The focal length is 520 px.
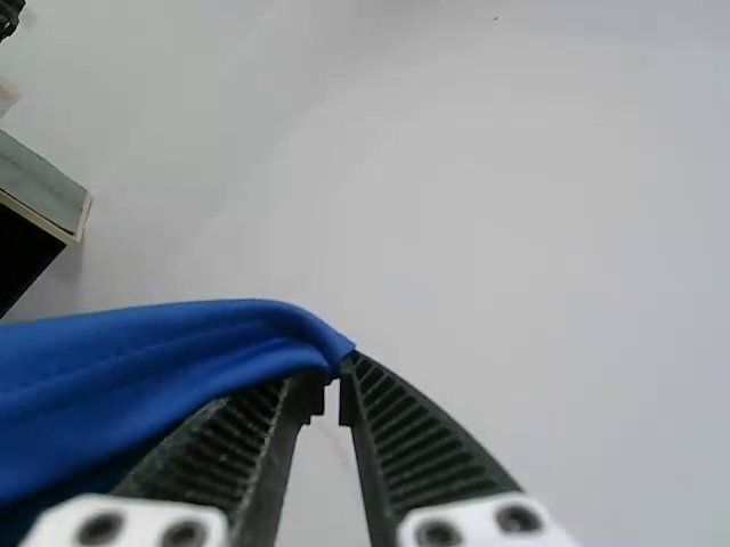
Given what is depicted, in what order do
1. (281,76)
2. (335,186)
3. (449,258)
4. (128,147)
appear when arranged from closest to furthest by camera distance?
(449,258) → (335,186) → (281,76) → (128,147)

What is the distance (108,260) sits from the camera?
1.003m

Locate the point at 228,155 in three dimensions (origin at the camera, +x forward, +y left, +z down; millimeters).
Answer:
(919, 229, -196)

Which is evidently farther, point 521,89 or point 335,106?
point 335,106

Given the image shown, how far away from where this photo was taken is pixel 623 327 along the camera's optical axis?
0.454 meters

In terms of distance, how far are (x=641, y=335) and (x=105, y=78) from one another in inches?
42.63

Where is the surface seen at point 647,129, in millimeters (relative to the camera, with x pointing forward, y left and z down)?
(517, -287, -136)

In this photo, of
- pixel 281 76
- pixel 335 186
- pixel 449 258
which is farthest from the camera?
pixel 281 76

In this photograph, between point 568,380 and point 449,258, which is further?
point 449,258

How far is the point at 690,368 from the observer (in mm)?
414

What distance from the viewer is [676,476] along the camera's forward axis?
0.393 m

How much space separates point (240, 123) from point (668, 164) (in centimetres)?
69.5

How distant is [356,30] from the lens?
854 mm

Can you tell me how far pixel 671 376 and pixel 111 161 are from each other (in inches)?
44.99

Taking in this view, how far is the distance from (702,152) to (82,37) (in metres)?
1.067

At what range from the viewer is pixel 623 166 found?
1.690 ft

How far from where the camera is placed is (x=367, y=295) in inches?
24.40

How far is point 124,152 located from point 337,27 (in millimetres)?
580

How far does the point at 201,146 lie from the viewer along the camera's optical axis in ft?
3.227

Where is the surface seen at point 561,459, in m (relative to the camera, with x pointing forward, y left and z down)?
(0.440, -0.172, 0.164)

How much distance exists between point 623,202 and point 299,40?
0.663m

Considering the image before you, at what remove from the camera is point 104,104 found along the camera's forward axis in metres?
1.097

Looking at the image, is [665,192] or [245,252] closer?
[665,192]
